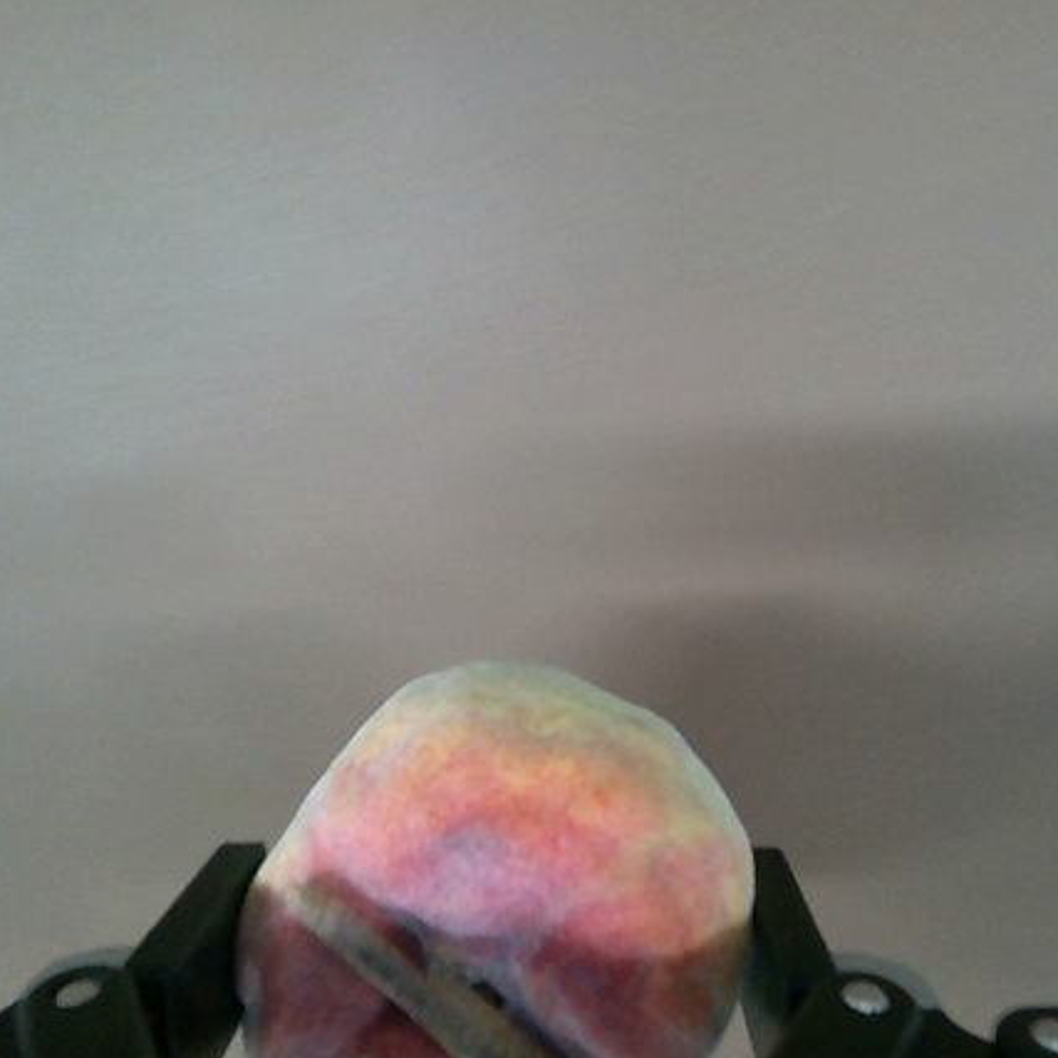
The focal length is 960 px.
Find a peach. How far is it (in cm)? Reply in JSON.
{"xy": [519, 826], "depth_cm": 12.0}
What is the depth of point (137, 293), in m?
0.258
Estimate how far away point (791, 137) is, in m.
0.237
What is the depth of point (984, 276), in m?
0.239
